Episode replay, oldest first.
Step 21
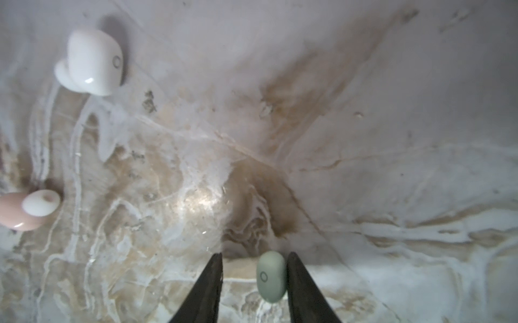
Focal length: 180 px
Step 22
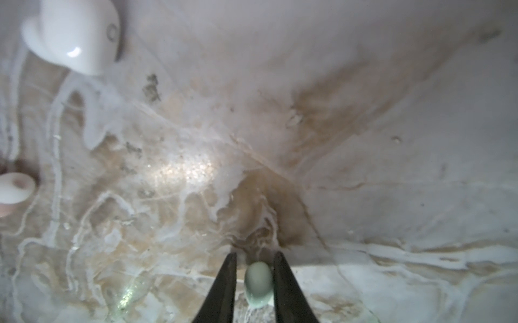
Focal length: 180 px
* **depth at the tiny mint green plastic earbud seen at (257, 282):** 3.6 inches.
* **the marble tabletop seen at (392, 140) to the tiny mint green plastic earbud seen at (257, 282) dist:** 3.3 inches.
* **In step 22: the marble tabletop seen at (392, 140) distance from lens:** 2.6 inches.
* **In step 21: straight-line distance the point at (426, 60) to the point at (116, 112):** 5.0 inches.
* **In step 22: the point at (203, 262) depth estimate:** 3.9 inches.
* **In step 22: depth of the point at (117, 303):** 4.8 inches.
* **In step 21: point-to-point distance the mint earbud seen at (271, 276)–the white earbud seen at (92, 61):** 4.4 inches.
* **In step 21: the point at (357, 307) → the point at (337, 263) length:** 1.3 inches.
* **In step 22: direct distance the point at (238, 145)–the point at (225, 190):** 0.8 inches.
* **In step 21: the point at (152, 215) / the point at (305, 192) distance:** 3.2 inches.
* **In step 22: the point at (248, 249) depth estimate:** 3.7 inches.
